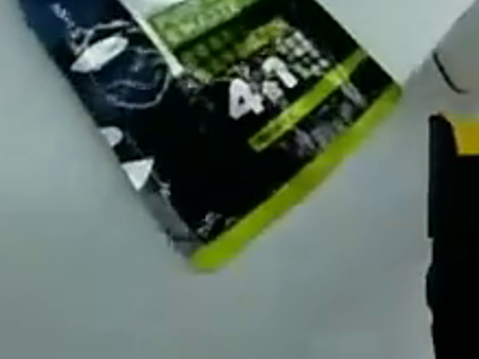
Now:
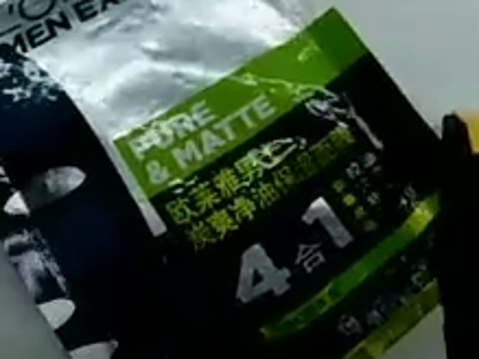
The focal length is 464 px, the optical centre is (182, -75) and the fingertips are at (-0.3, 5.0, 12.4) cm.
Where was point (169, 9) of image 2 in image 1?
out of view
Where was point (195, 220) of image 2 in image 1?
[198, 64]
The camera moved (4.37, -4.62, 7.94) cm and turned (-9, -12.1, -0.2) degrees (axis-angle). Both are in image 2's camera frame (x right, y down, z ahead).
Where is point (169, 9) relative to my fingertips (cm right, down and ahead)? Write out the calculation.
Same point in image 1: out of view, so can't triangulate
Estimated depth ≈ 13.7 cm
Right of the camera = (x − centre x) × depth / focal length = (169 − 182) × 13.7 / 464 = -0.4 cm
Down from the camera = (y − centre y) × depth / focal length = (9 − (-75)) × 13.7 / 464 = 2.5 cm
From the fingertips = (right, down, depth) − fingertips = (-0.4, 2.5, 13.7) − (-0.3, 5.0, 12.4) = (-0.1, -2.5, 1.3) cm
Would closing now pinch that exact spot? no
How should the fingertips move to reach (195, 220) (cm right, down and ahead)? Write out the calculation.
Same point in image 1: (198, 64)
Lens distortion: too large to triangulate
Estimated depth ≈ 10.1 cm
Right of the camera ≈ 0.3 cm
Down from the camera ≈ 7.5 cm
From the fingertips = (right, down, depth) − fingertips = (0.3, 7.5, 10.1) − (-0.3, 5.0, 12.4) = (0.6, 2.5, -2.3) cm
Would closing now pinch that exact spot? no
